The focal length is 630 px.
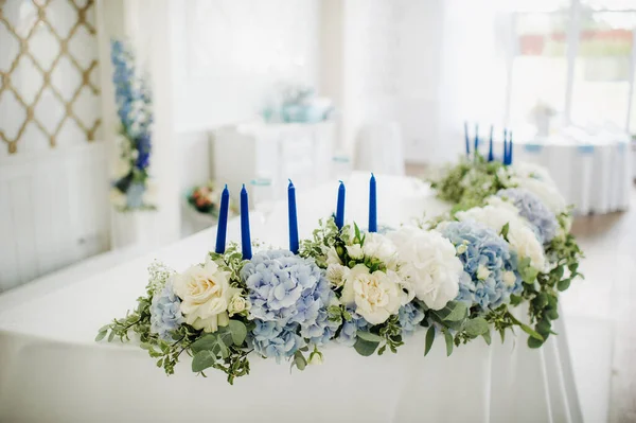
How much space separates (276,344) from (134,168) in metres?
2.77

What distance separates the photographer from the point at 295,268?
48.1 inches

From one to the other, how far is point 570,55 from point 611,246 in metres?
3.34

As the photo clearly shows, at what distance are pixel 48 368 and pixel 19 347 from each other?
8 cm

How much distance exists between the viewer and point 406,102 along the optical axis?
795cm

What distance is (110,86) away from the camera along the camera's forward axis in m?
3.72

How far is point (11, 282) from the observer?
3232 mm

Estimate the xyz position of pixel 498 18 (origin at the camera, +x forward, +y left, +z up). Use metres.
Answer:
(7.39, -2.12, 2.26)

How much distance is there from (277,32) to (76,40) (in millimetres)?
2242

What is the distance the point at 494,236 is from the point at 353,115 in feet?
16.8

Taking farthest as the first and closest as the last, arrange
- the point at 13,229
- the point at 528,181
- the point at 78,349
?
1. the point at 13,229
2. the point at 528,181
3. the point at 78,349

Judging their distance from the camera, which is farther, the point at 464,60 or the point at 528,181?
the point at 464,60

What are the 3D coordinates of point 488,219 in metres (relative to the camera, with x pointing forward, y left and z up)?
(1.69, -0.46, -0.02)

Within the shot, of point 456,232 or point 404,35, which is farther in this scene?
point 404,35

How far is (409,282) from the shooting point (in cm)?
130

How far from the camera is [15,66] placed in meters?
3.20

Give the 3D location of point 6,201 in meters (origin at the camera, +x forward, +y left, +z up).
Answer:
(3.15, 1.55, 0.05)

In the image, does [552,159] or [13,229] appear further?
[552,159]

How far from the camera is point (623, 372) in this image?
2768mm

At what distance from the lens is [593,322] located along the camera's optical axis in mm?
3314

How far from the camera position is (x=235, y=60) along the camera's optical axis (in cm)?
498

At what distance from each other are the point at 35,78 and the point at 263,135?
1.69m

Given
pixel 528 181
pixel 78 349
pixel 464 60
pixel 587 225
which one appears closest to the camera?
pixel 78 349
